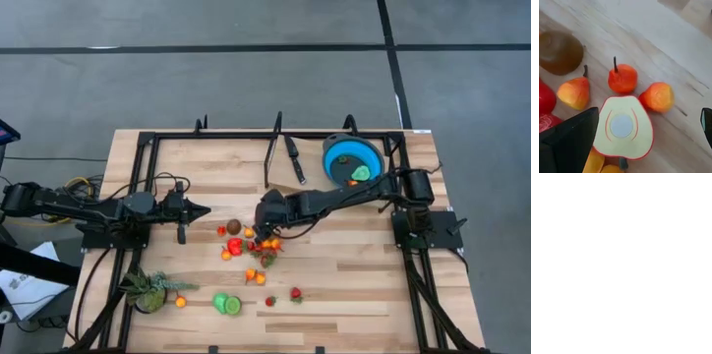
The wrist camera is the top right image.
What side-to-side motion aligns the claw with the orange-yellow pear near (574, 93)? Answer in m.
Left by 0.071 metres
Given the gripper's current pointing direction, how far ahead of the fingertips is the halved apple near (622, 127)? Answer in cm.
2.2 centimetres
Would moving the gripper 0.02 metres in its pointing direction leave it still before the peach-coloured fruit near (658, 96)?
Yes
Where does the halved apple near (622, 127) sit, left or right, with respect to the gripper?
Left
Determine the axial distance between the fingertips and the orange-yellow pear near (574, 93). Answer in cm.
4.3 centimetres
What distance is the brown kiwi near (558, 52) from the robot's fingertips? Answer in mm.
116 millimetres
